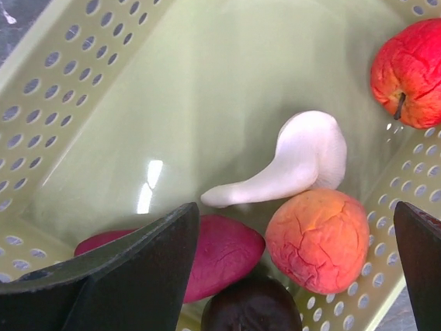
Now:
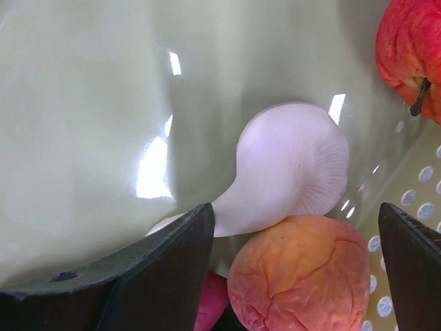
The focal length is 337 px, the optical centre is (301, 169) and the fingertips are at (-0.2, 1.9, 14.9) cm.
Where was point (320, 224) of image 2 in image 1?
[332, 192]
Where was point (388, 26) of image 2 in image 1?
[378, 61]
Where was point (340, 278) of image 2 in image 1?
[349, 224]
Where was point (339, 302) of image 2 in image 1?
[349, 239]
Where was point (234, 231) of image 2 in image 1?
[272, 198]
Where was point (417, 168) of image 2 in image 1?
[401, 163]
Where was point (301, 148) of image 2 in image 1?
[318, 142]
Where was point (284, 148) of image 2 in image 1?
[309, 139]
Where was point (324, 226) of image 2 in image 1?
[335, 193]
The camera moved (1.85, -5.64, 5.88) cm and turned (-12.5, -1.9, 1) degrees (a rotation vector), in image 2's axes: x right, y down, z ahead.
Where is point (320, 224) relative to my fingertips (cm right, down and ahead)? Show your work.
Match in image 1: (332, 192)
Lens distortion: small
Without the rotation = (332, 192) rotated by (12.5, 1.9, -1) degrees = (343, 117)
Disparity in y = 117 - 224 = -107 px
Pixels from centre = 117 - 169 = -52 px
Depth = (focal length × move down - pixels from centre × move ahead) / disparity = (337 × (-5.64) - (-52) × 5.88) / (-107) = (-1900.68 - (-305.76)) / (-107) = -1594.92 / (-107) = 14.9 cm
Right of the camera = (x - centre x) × depth / focal length = (320 - 301) × 14.9 / 337 = 0.8 cm
Down from the camera = (y - centre y) × depth / focal length = (224 - 169) × 14.9 / 337 = 2.4 cm
From the fingertips = (right, down, depth) - fingertips = (0.8, 2.4, 14.9) - (-0.2, 1.9, 14.9) = (1.0, 0.5, 0.0) cm
Is that point where the fingertips would close? yes
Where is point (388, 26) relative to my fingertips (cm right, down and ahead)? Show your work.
Match in image 1: (378, 61)
Lens distortion: small
Without the rotation = (378, 61) rotated by (12.5, 1.9, -1) degrees = (396, -31)
Disparity in y = -31 - 26 = -57 px
Pixels from centre = -31 - 169 = -200 px
Depth = (focal length × move down - pixels from centre × move ahead) / disparity = (337 × (-5.64) - (-200) × 5.88) / (-57) = (-1900.68 - (-1176)) / (-57) = -724.68 / (-57) = 12.7 cm
Right of the camera = (x - centre x) × depth / focal length = (388 - 301) × 12.7 / 337 = 3.3 cm
Down from the camera = (y - centre y) × depth / focal length = (26 - 169) × 12.7 / 337 = -5.4 cm
From the fingertips = (right, down, depth) - fingertips = (3.3, -5.4, 12.7) - (-0.2, 1.9, 14.9) = (3.5, -7.3, -2.2) cm
Is that point where the fingertips would close? no
